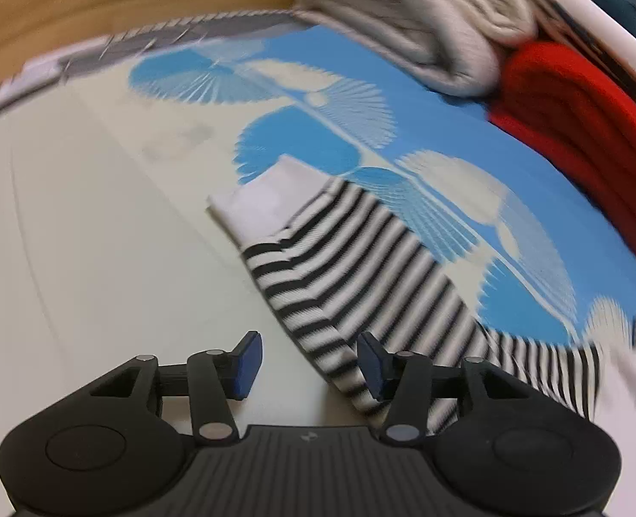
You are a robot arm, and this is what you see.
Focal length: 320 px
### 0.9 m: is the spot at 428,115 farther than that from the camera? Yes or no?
no

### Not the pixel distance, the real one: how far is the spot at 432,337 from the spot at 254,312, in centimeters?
roughly 11.9 cm

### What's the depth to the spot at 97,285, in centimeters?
roughly 18.5 cm

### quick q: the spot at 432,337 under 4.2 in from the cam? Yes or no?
no

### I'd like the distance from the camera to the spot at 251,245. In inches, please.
roughly 9.0 in

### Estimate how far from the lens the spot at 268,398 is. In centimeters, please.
roughly 17.4 cm

